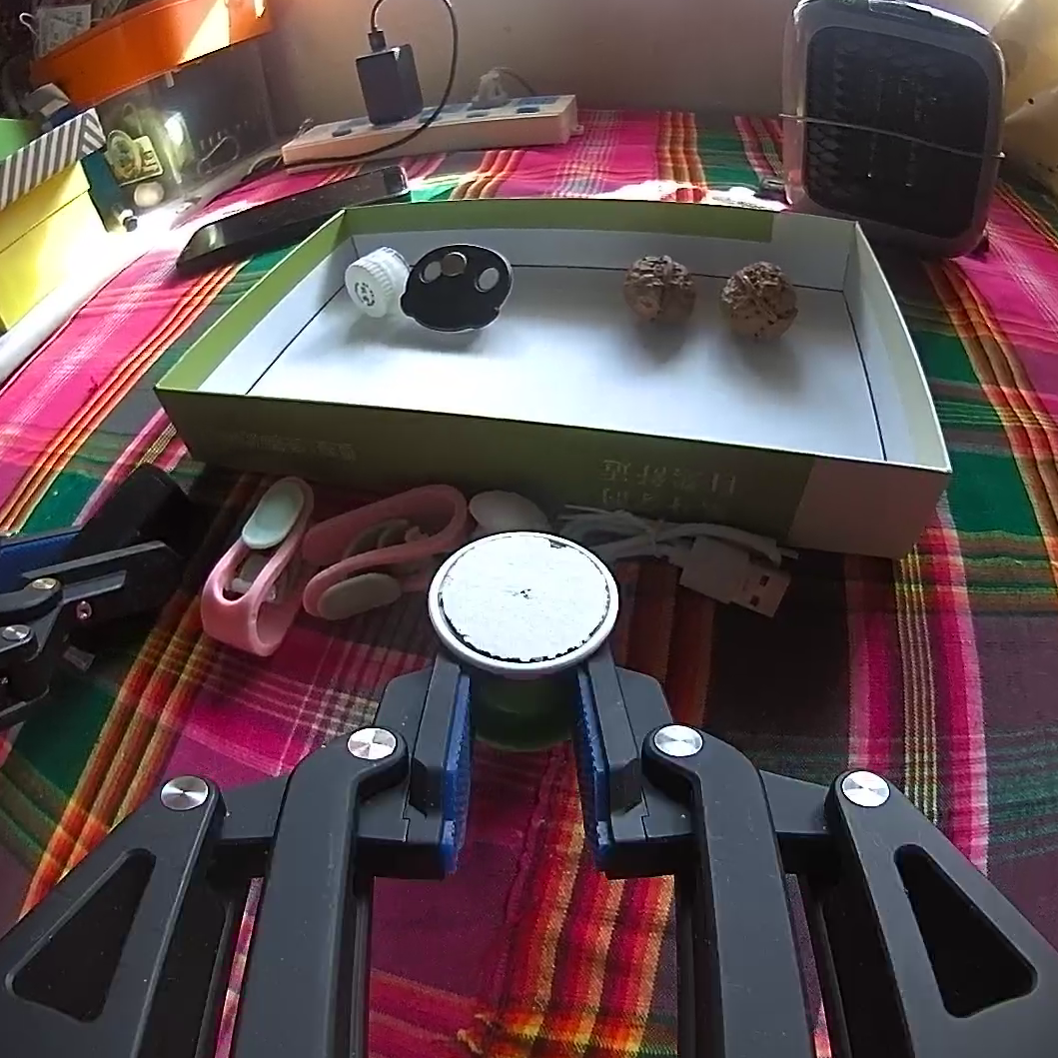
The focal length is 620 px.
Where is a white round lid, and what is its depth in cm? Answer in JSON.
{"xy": [522, 598], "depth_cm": 10.8}
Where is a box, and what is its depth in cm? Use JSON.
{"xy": [520, 439], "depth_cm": 15.1}
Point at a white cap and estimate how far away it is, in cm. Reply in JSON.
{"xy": [376, 282], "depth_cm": 24.3}
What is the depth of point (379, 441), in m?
0.166
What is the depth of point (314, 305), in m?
0.267
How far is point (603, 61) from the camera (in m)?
0.490
